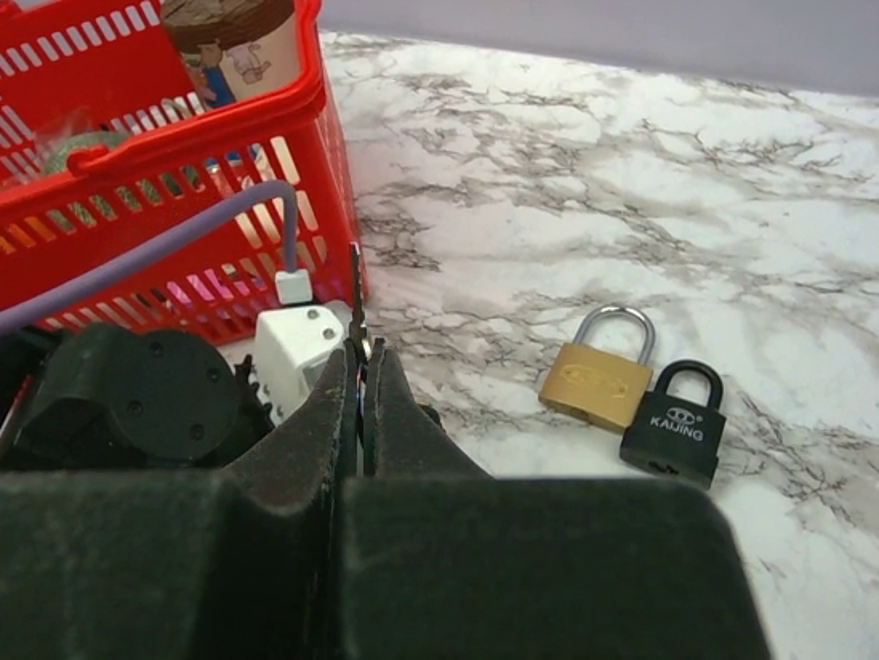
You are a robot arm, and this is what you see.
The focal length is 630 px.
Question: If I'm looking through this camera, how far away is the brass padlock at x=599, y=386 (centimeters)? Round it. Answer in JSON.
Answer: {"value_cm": 44}

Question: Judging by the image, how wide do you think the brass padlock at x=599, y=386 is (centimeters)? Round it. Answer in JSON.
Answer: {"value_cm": 6}

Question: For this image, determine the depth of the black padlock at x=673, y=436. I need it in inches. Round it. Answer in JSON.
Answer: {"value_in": 16}

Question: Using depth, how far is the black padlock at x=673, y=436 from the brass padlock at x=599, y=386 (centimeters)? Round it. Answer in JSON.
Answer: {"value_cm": 6}

